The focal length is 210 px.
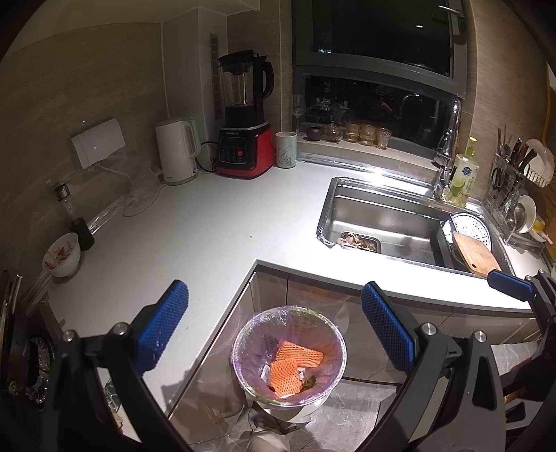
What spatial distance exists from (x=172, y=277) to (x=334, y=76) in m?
1.003

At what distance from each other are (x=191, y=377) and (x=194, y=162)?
29.36 inches

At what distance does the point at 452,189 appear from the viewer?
24.06 inches

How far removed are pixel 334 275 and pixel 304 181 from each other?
0.425m

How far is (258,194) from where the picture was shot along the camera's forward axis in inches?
27.22

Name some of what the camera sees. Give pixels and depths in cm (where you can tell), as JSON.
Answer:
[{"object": "cutting board", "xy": [476, 252]}, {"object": "round trash bin", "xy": [328, 325], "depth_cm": 48.8}, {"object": "bowl", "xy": [63, 257]}, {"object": "L-shaped white counter", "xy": [195, 236], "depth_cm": 53.2}, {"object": "sink", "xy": [382, 216], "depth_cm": 79.4}]

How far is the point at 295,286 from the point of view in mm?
497

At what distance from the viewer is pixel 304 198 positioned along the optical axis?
672 mm

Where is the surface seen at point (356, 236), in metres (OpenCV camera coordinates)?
(0.331, 0.040, 0.821)

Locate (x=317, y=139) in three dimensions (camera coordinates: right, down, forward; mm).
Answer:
(189, -379, 873)

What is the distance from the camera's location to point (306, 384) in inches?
21.38

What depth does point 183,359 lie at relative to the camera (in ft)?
0.932

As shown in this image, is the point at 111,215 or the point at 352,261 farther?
the point at 111,215

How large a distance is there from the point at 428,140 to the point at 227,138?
3.079 feet

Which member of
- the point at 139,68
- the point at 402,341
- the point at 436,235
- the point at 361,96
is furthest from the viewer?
the point at 361,96

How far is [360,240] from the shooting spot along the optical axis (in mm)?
798

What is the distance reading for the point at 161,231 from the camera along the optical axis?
1.823ft

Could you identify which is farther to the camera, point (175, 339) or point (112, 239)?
point (112, 239)
